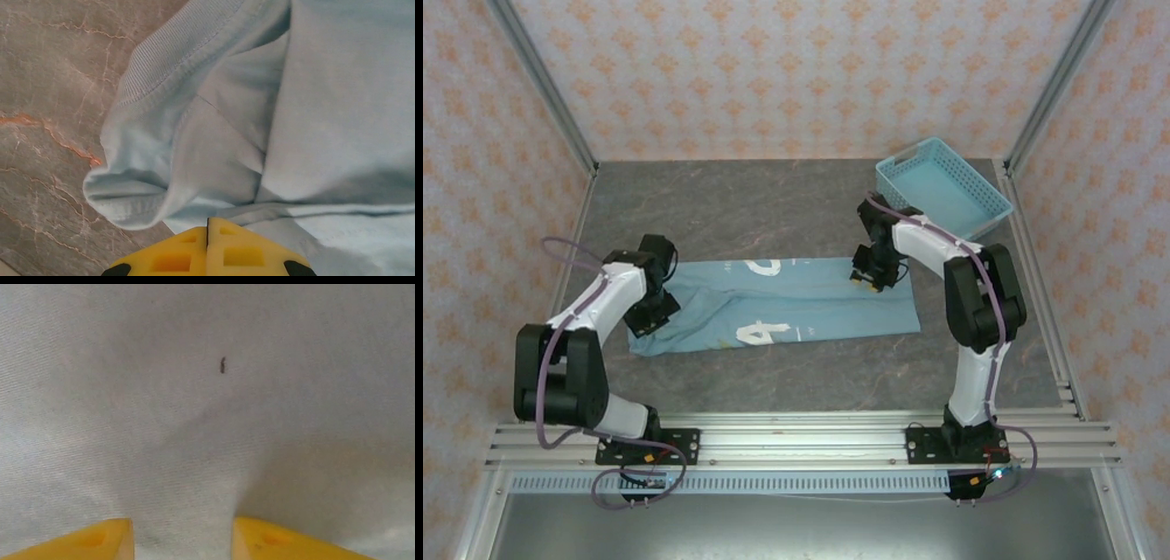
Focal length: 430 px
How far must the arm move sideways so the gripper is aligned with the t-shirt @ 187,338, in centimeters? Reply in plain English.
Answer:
0.1 cm right, more or less.
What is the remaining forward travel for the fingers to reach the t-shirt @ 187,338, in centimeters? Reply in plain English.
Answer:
About 2.0 cm, forward only.
